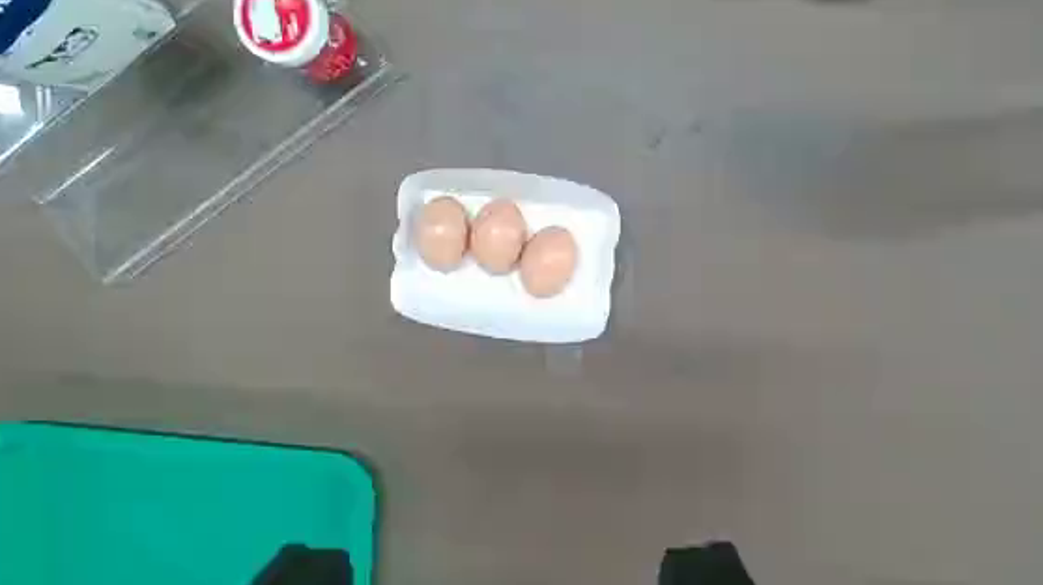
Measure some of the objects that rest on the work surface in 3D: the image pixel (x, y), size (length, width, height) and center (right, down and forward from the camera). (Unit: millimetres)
- white plastic object: [468, 299]; [173, 128, 27]; [-13, -29, 576] mm

